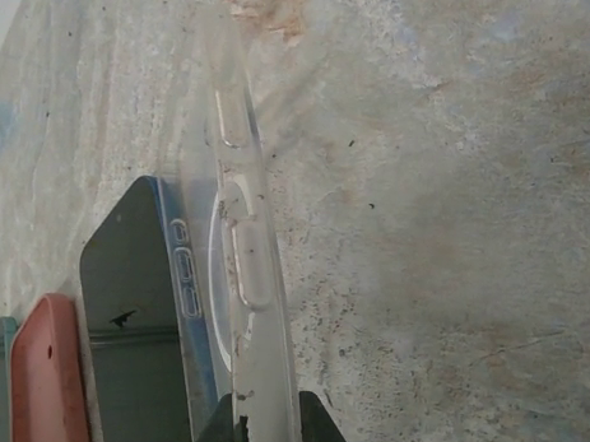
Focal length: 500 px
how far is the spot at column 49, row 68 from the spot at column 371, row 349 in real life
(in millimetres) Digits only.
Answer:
324
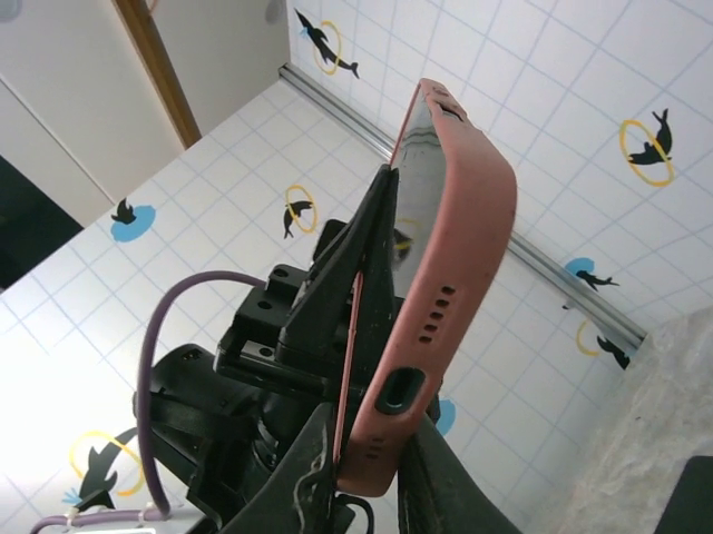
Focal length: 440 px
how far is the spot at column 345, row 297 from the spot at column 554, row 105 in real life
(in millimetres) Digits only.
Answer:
592
